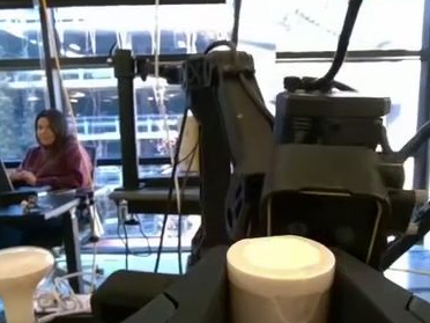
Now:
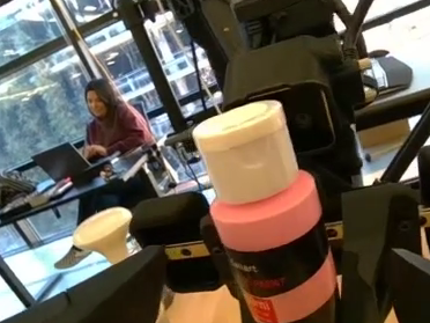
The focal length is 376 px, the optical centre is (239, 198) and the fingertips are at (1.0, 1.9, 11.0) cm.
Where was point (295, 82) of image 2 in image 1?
[358, 191]
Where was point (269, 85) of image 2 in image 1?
[329, 185]
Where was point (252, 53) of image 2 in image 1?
[307, 146]
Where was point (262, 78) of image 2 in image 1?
[320, 176]
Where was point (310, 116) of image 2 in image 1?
[353, 232]
